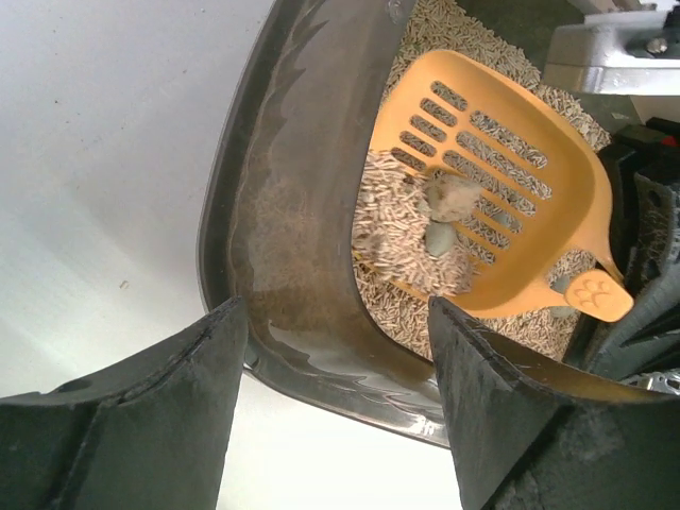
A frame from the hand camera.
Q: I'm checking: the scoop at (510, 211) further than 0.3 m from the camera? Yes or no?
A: No.
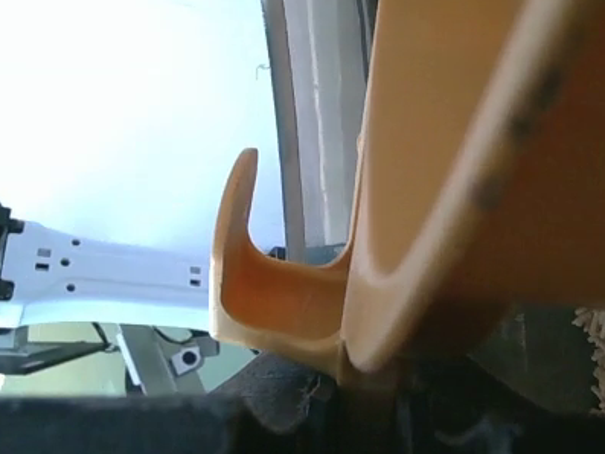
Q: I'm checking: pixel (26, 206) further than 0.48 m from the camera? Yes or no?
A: Yes.
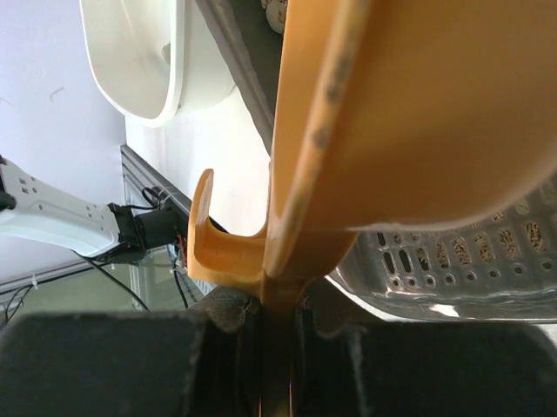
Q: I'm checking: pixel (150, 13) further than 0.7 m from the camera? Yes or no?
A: No.
